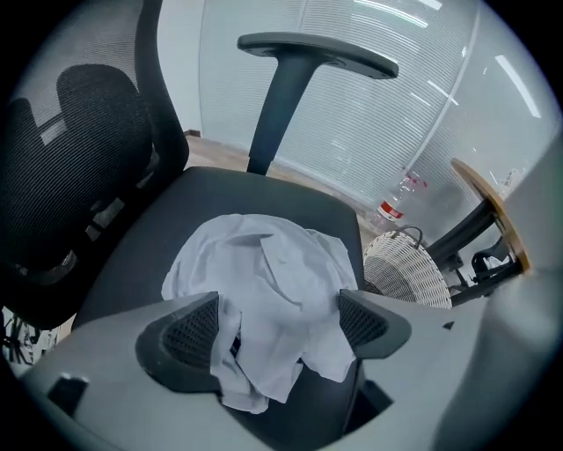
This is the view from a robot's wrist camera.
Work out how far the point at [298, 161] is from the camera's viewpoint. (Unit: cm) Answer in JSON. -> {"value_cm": 117}
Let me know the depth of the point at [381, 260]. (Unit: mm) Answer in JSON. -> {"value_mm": 447}
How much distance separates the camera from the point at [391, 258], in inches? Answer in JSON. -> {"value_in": 17}
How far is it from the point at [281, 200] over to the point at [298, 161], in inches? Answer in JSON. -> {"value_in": 43}
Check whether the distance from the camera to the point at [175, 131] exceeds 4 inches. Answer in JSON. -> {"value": true}
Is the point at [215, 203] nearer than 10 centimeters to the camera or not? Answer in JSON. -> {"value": false}
